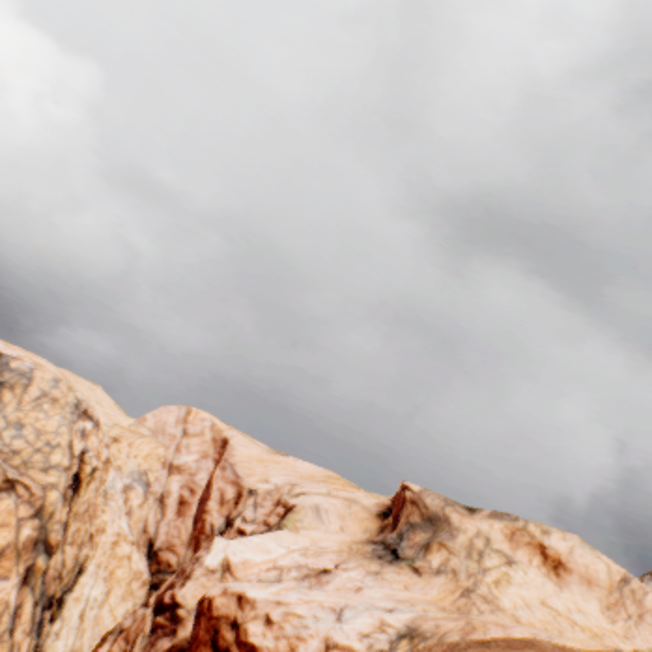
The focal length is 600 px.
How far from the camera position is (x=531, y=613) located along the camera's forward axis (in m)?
28.5

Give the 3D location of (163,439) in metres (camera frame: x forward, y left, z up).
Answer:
(50.62, 12.70, -9.56)

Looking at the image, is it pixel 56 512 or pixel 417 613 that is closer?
pixel 417 613

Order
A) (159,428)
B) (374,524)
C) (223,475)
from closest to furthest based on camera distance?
(374,524) < (223,475) < (159,428)

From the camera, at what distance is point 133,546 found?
42.2 meters

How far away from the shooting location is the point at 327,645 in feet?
77.0

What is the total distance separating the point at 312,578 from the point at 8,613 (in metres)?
14.1

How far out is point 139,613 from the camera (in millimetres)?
33592

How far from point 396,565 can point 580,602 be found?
11.0 metres

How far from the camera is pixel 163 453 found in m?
49.3

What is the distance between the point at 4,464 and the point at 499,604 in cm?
2515

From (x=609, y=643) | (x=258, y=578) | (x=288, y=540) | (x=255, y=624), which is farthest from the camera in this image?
(x=288, y=540)

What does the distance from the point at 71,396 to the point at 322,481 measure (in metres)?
18.2

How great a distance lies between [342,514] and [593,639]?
1741cm

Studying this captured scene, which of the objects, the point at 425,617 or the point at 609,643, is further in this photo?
the point at 609,643

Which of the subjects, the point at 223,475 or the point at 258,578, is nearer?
the point at 258,578

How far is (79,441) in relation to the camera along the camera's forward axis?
34780mm

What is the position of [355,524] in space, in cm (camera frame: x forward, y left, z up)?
(3967, -226, -1350)

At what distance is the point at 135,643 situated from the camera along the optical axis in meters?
31.4

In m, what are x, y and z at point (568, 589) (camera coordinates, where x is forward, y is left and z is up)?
(33.27, -14.61, -15.89)

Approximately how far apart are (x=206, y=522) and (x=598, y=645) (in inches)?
1047

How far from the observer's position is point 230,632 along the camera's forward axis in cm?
2524

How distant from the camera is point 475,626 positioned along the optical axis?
22430 mm
